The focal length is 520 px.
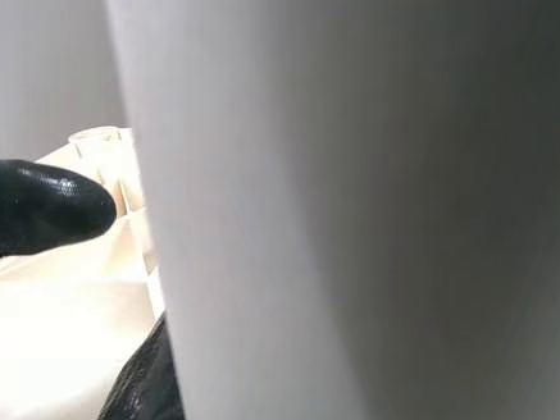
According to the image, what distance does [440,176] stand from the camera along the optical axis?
0.04 metres

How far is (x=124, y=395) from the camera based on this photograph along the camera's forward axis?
0.212ft

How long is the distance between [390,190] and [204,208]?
0.061ft

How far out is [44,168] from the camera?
0.440ft

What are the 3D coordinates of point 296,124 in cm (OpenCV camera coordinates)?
(0.1, -0.8, 4.6)

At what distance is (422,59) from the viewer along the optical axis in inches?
1.63

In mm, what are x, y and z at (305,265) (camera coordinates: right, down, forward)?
(3, 5, 51)

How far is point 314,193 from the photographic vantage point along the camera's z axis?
48 mm

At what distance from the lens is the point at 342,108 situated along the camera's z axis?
4.5 centimetres

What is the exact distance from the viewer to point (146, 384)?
66 mm

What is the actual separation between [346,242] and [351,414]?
2.1 centimetres

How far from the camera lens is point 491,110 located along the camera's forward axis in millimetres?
42

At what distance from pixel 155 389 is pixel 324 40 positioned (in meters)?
0.05
